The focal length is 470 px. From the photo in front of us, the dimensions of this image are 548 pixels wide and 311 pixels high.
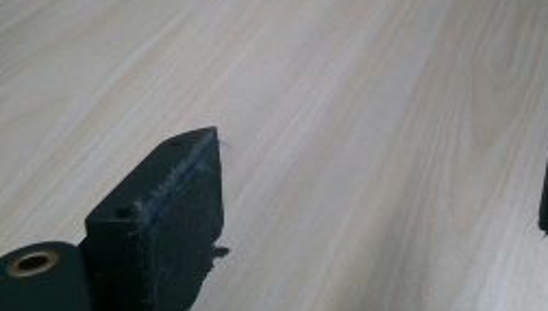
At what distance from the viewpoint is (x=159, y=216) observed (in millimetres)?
74

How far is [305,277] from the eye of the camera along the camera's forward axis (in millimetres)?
162

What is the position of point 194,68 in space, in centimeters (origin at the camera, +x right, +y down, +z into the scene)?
(-3.6, -4.0, 22.1)

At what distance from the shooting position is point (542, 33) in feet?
0.77

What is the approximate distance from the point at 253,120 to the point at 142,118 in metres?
0.04

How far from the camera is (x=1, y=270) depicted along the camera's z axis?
0.07 metres

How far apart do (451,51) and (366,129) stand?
70 mm

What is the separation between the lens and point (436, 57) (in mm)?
223

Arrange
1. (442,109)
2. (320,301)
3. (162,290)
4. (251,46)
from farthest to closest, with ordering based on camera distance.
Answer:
1. (251,46)
2. (442,109)
3. (320,301)
4. (162,290)

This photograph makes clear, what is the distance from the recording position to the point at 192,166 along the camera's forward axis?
8.7 cm

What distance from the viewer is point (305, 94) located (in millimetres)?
210

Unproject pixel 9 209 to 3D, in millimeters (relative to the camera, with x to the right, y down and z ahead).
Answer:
(-91, 19, 181)

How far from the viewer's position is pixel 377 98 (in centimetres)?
20.8

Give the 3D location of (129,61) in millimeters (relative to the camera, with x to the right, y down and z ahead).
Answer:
(-65, -43, 224)

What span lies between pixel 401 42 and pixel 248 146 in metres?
0.10

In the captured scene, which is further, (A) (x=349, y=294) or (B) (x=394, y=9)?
(B) (x=394, y=9)

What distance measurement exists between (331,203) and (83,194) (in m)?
0.09

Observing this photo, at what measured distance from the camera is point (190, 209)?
8.6 cm

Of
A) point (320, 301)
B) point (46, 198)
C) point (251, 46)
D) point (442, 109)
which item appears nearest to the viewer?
point (320, 301)

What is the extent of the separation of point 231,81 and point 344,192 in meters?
0.07

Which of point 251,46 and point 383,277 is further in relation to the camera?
point 251,46

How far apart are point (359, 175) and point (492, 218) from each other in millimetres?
53

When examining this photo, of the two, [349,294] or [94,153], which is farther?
[94,153]
